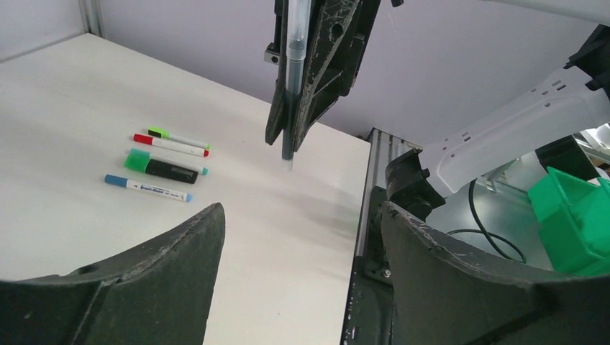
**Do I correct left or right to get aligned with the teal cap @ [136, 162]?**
Going by the photo, left.

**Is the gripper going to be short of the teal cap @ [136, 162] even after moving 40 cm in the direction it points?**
no

